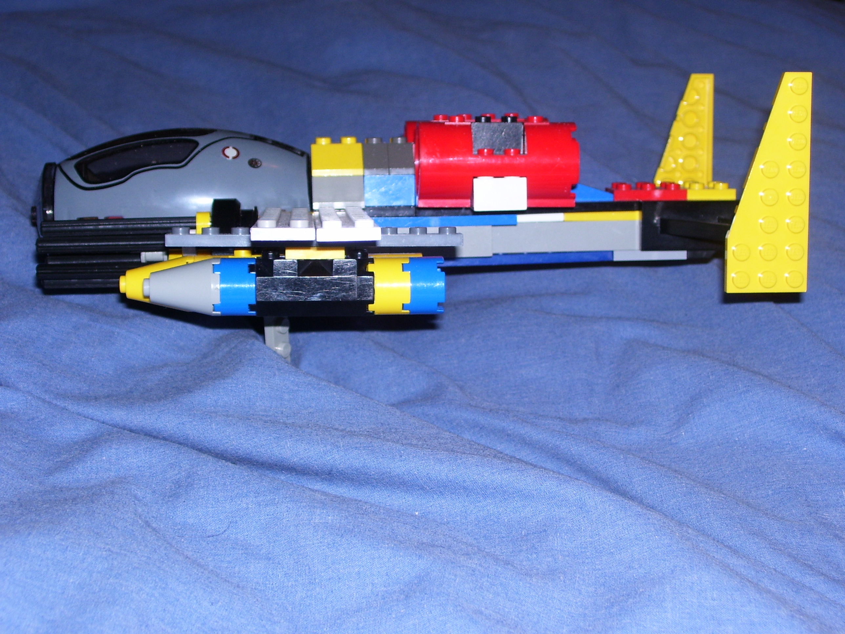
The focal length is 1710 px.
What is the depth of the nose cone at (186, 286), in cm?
47.1
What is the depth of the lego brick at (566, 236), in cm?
55.1
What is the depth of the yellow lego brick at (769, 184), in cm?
49.8
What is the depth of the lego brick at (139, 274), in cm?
48.5
